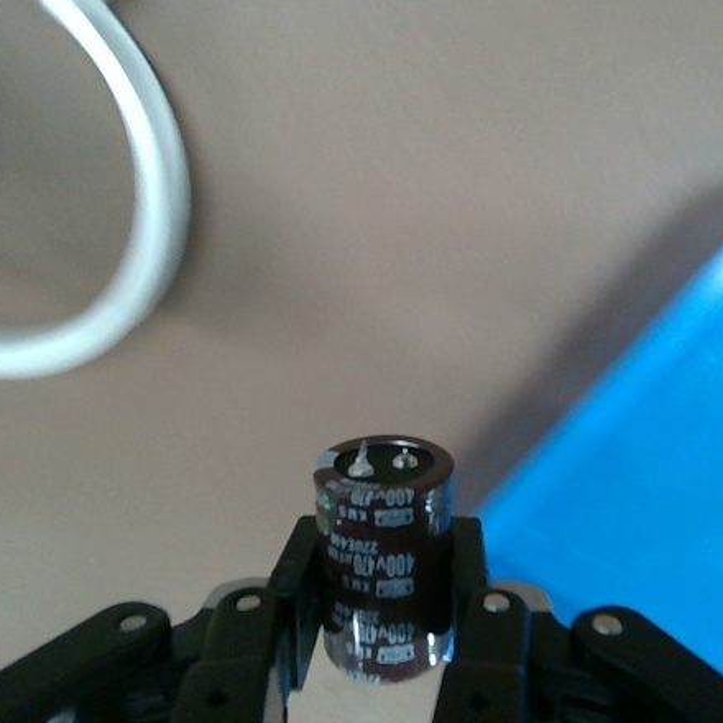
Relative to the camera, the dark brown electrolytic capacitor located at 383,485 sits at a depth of 0.132 metres.
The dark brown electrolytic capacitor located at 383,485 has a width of 0.027 metres.
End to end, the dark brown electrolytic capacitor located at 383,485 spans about 0.053 metres.
